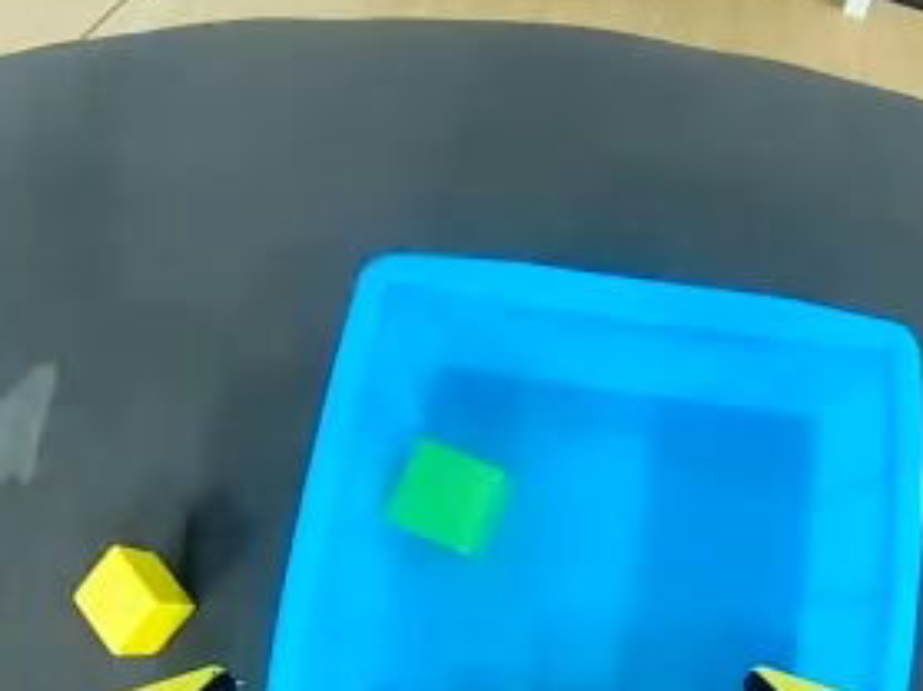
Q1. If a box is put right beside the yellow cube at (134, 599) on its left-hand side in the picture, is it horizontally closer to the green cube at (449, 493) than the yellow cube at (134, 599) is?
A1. no

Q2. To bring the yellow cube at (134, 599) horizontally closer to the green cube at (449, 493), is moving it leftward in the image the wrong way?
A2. yes

